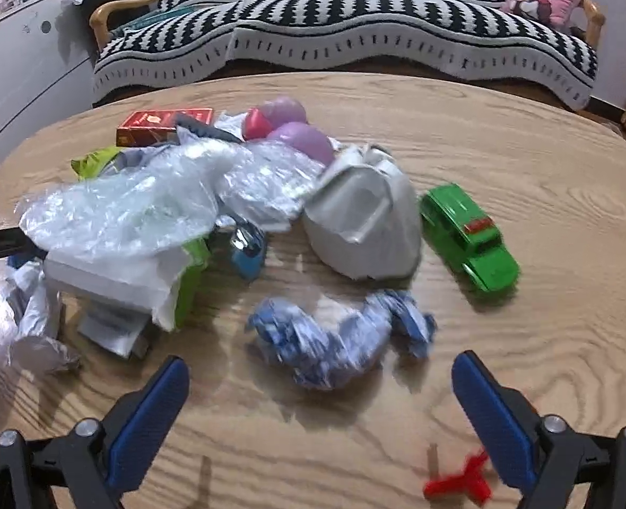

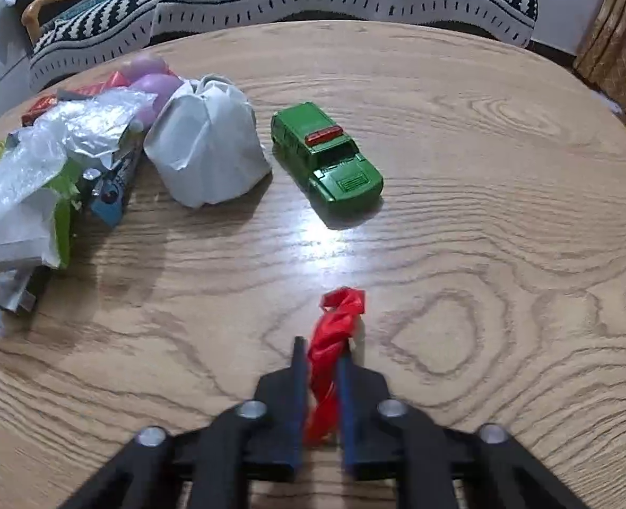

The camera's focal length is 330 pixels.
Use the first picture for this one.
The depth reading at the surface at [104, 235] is 13.1 cm.
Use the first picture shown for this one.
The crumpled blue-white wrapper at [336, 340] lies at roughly 12.8 cm from the camera.
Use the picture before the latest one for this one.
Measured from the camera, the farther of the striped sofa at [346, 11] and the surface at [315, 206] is the striped sofa at [346, 11].
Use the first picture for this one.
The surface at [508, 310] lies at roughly 15.9 cm from the camera.
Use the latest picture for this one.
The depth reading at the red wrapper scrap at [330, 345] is 10.6 cm.
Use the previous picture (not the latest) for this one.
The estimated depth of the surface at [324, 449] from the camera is 12.7 cm.
